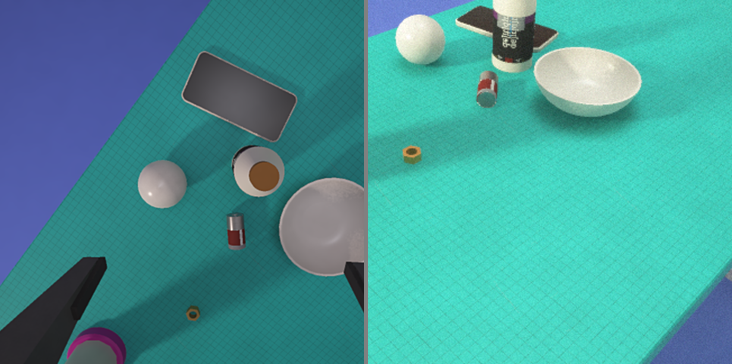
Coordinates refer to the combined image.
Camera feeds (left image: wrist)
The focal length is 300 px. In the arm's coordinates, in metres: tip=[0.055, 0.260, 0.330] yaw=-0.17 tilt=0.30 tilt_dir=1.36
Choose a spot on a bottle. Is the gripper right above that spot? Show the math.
Bottle: pixel (259, 171)
Going straight down, the gripper lands at: (222, 173)
Gap right in the picture ≈ 0.037 m
Gap up in the picture ≈ 0.020 m
Picture right, in the arm's axes = (cos(yaw), sin(yaw)) = (cos(-0.17), sin(-0.17)) = (0.986, -0.169)
Picture up, in the arm's axes = (-sin(yaw), cos(yaw)) = (0.169, 0.986)
Move = gap right · picture right + gap up · picture up = 0.037 · (0.986, -0.169) + 0.020 · (0.169, 0.986) = (0.040, 0.013) m
Target = tip + move = (0.055, 0.260) + (0.040, 0.013) = (0.095, 0.273) m
Length of the move = √(0.040² + 0.013²) = 0.042 m
Lined up (within 0.02 m)? 0.042 ≥ 0.02, so no
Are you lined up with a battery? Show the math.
Battery: pixel (236, 231)
Going straight down, the gripper lands at: (222, 173)
Gap right in the picture ≈ 0.020 m
Gap up in the picture ≈ -0.080 m
Picture right, in the arm's axes = (cos(yaw), sin(yaw)) = (cos(-0.17), sin(-0.17)) = (0.986, -0.169)
Picture up, in the arm's axes = (-sin(yaw), cos(yaw)) = (0.169, 0.986)
Move = gap right · picture right + gap up · picture up = 0.020 · (0.986, -0.169) + (-0.080) · (0.169, 0.986) = (0.006, -0.082) m
Target = tip + move = (0.055, 0.260) + (0.006, -0.082) = (0.061, 0.178) m
Length of the move = √(0.006² + (-0.082)²) = 0.082 m
Lined up (within 0.02 m)? 0.082 ≥ 0.02, so no
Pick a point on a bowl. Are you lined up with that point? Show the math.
Bowl: pixel (330, 226)
Going straight down, the gripper lands at: (222, 173)
Gap right in the picture ≈ 0.164 m
Gap up in the picture ≈ -0.078 m
Picture right, in the arm's axes = (cos(yaw), sin(yaw)) = (cos(-0.17), sin(-0.17)) = (0.986, -0.169)
Picture up, in the arm's axes = (-sin(yaw), cos(yaw)) = (0.169, 0.986)
Move = gap right · picture right + gap up · picture up = 0.164 · (0.986, -0.169) + (-0.078) · (0.169, 0.986) = (0.149, -0.105) m
Target = tip + move = (0.055, 0.260) + (0.149, -0.105) = (0.204, 0.155) m
Length of the move = √(0.149² + (-0.105)²) = 0.182 m
Lined up (within 0.02 m)? 0.182 ≥ 0.02, so no
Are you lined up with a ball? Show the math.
Ball: pixel (162, 183)
Going straight down, the gripper lands at: (222, 173)
Gap right in the picture ≈ -0.077 m
Gap up in the picture ≈ -0.006 m
Picture right, in the arm's axes = (cos(yaw), sin(yaw)) = (cos(-0.17), sin(-0.17)) = (0.986, -0.169)
Picture up, in the arm's axes = (-sin(yaw), cos(yaw)) = (0.169, 0.986)
Move = gap right · picture right + gap up · picture up = -0.077 · (0.986, -0.169) + (-0.006) · (0.169, 0.986) = (-0.077, 0.007) m
Target = tip + move = (0.055, 0.260) + (-0.077, 0.007) = (-0.022, 0.267) m
Length of the move = √((-0.077)² + 0.007²) = 0.077 m
Lined up (within 0.02 m)? 0.077 ≥ 0.02, so no
